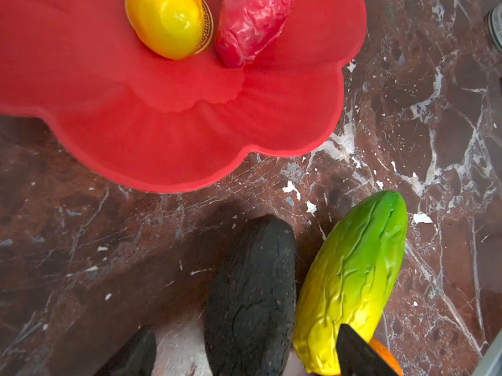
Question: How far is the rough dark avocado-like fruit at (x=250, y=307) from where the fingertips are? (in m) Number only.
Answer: 0.02

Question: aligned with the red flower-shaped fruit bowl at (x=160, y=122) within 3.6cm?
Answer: no

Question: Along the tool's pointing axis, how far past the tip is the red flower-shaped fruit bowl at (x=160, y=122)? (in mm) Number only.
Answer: 93

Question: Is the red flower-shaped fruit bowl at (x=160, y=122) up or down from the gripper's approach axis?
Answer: up

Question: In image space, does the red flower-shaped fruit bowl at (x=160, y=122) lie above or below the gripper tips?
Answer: above

